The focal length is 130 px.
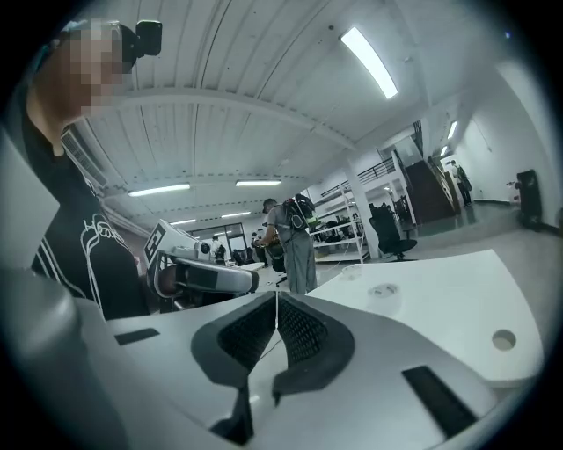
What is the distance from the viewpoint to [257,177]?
274.2 centimetres

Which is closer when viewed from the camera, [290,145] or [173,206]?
[290,145]

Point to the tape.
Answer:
[383,289]

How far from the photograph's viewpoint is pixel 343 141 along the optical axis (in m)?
1.943

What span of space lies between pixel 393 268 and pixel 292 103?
71.49 inches

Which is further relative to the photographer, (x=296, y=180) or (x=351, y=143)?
(x=296, y=180)

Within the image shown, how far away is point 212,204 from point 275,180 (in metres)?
2.026

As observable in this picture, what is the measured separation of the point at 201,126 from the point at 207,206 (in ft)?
8.445

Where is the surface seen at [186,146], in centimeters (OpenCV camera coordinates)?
(-124.5, -102.7, 137.3)

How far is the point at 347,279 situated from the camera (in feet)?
1.693

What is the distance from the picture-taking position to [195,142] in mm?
1390

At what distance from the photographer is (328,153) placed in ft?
8.168

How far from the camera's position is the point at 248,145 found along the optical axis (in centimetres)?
179.7

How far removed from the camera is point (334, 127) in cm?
175.8

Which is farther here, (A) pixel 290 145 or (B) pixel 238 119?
(A) pixel 290 145

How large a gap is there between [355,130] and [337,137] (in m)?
0.464

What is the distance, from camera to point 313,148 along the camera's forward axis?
222.9 cm

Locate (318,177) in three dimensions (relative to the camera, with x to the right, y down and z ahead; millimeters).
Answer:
(915, -1161, 3088)
